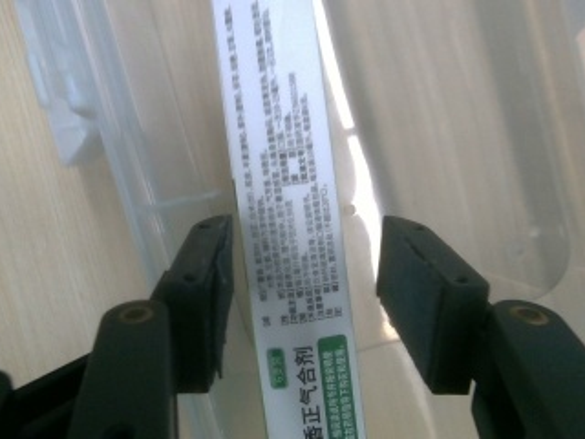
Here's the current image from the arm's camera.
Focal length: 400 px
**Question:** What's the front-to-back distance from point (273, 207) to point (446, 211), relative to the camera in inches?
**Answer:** Approximately 4.2 in.

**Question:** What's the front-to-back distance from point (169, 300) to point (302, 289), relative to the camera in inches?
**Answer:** Approximately 1.3 in.

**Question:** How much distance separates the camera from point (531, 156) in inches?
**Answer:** Point (531, 156) sits about 8.4 in away.

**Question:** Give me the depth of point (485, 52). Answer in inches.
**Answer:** I'd estimate 8.1 in.

